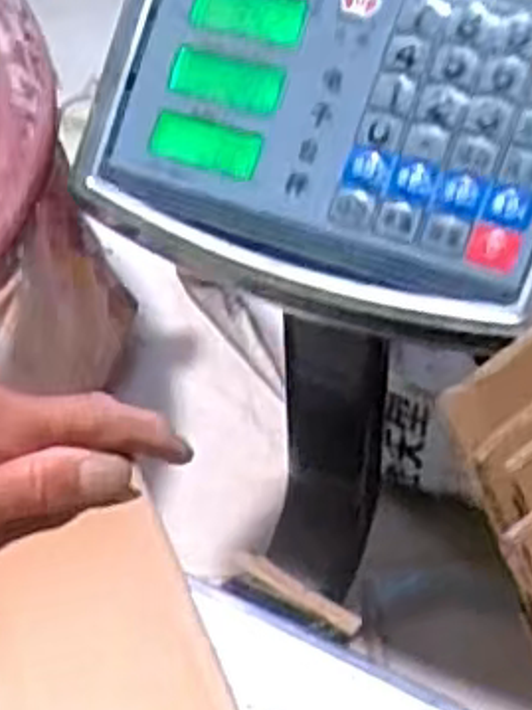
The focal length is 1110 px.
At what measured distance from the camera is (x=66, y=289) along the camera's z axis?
31.53 inches

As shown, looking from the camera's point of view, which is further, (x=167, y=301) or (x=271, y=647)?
(x=167, y=301)

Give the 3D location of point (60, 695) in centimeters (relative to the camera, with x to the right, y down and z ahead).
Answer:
(-6.5, 10.8, 34.1)

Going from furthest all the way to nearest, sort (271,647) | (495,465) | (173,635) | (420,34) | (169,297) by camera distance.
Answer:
(169,297)
(271,647)
(420,34)
(495,465)
(173,635)

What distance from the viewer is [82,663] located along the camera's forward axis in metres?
0.350

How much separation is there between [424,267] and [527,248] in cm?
4.1

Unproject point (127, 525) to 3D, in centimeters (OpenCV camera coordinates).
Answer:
(-5.0, 6.1, 39.3)

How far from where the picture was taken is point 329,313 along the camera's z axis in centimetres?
49.2

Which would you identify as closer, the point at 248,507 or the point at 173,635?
the point at 173,635

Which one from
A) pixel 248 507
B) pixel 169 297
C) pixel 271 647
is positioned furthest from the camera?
pixel 169 297

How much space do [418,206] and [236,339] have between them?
412 mm

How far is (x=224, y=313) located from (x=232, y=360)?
38 millimetres

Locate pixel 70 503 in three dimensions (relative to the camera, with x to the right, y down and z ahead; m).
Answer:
(-0.071, 0.054, 0.394)

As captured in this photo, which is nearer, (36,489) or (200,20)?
(36,489)

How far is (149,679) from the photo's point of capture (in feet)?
1.134

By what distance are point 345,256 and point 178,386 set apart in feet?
1.397

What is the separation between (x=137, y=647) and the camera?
35.3cm

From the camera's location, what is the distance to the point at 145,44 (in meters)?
0.534

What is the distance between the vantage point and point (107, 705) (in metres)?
0.339

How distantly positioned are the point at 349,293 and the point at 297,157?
0.070m

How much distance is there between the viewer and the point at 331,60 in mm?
484

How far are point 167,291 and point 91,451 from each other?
560mm

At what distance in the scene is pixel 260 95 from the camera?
0.505 metres
